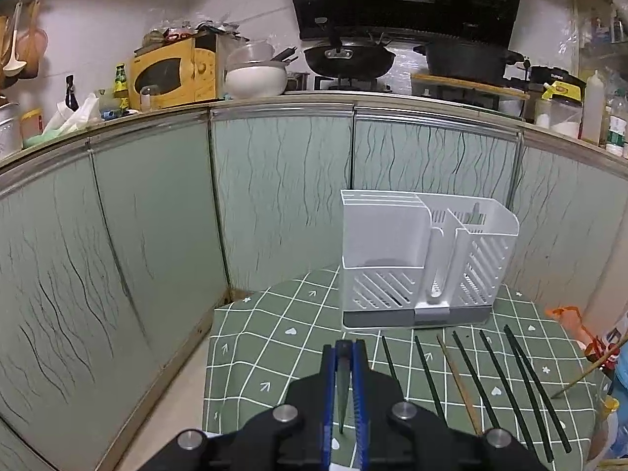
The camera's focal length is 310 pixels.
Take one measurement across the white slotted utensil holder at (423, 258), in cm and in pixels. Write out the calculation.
Real size ≈ 18.7 cm
Edge pixels: (430, 194), (430, 324)
Apparent size = 324 - 194 = 130 px
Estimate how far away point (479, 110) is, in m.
0.633
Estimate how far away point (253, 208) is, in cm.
91.6
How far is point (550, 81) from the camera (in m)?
0.710
